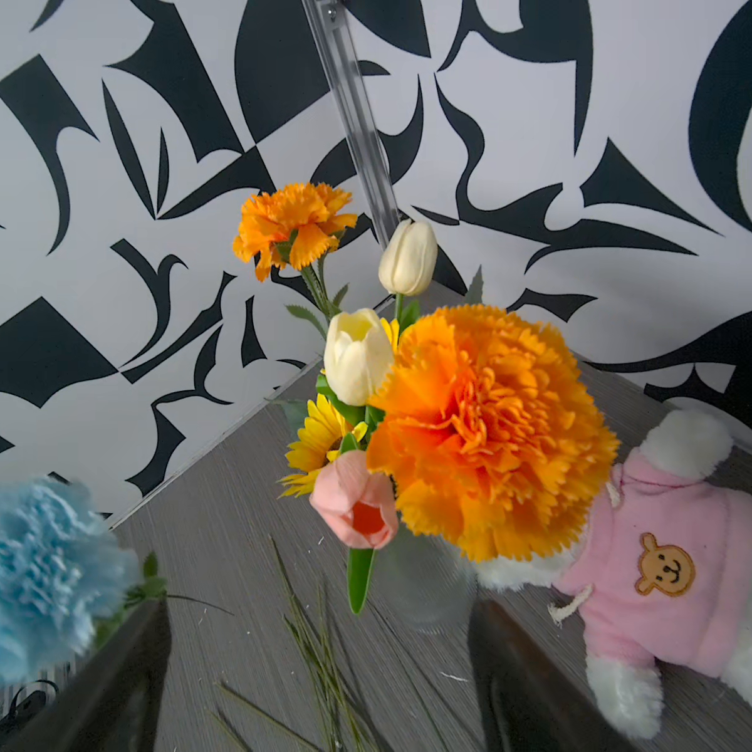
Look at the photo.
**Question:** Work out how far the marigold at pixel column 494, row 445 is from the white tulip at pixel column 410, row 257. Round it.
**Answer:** ~0.16 m

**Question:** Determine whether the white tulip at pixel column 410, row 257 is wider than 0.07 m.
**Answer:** no

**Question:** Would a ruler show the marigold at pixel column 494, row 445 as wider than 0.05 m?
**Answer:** yes

